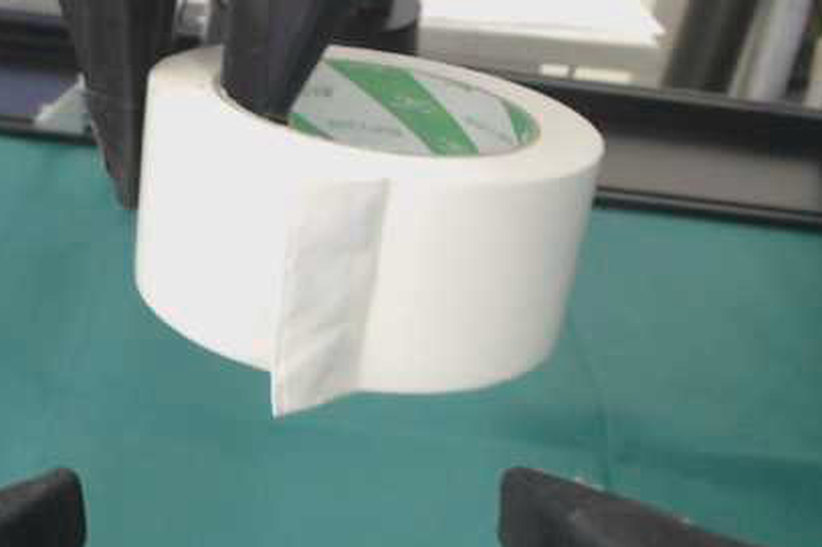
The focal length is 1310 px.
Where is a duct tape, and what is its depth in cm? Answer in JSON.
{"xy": [368, 225], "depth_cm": 27.1}
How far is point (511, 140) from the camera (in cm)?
33.5
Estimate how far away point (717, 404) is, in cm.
62.0
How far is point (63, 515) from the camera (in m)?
0.150
